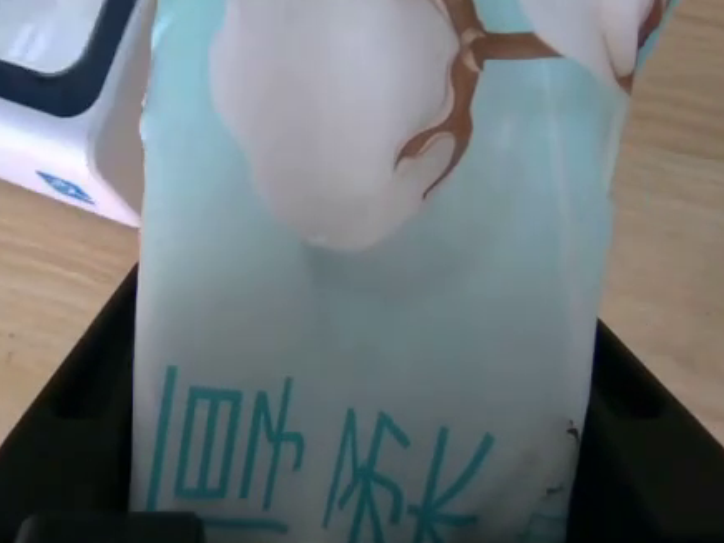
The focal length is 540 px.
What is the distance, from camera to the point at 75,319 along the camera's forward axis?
0.615 ft

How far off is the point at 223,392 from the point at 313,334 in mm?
15

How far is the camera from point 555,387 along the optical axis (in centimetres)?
8.3

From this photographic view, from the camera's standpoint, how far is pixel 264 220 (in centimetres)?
7.5

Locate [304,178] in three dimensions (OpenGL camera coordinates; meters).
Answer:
(-0.008, 0.013, -0.075)

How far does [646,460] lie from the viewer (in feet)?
0.261

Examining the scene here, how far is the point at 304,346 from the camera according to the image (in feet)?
0.250

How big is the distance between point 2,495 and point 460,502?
0.197 ft

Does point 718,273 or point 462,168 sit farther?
point 718,273

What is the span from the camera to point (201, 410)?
2.89 inches

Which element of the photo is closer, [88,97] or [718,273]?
[88,97]

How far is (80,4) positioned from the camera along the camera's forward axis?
0.159 metres

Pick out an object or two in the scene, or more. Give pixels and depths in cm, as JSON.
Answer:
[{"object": "pack", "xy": [369, 229], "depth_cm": 7.7}]

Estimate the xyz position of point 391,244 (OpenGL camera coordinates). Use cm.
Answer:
(0.4, 0.4, -7.8)

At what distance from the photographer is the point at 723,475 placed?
0.254 ft

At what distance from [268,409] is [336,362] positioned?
1.2cm

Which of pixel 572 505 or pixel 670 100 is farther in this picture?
pixel 670 100
